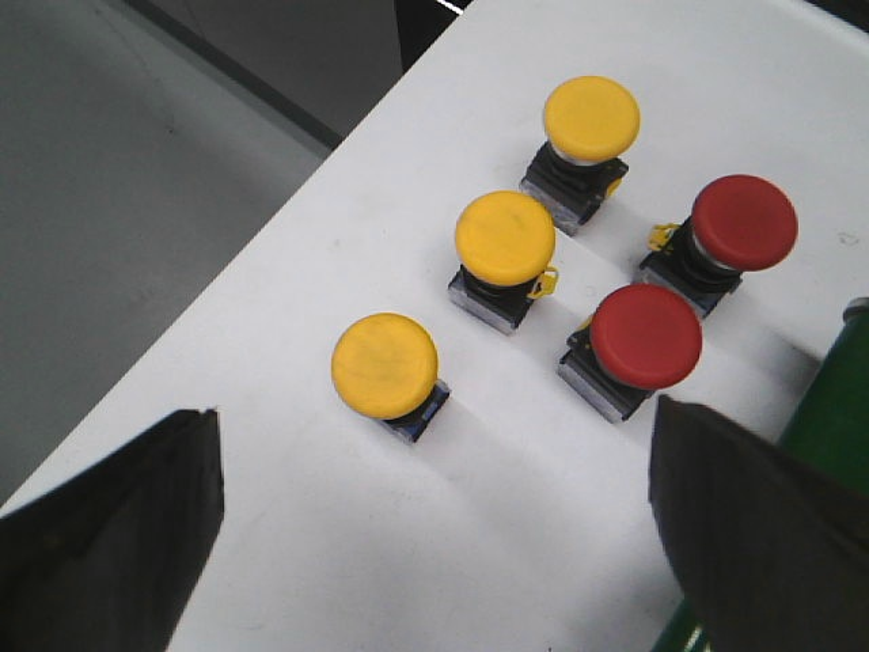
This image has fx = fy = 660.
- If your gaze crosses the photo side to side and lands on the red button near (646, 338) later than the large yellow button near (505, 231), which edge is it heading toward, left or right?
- right
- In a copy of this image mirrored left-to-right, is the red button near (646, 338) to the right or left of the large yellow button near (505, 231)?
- left
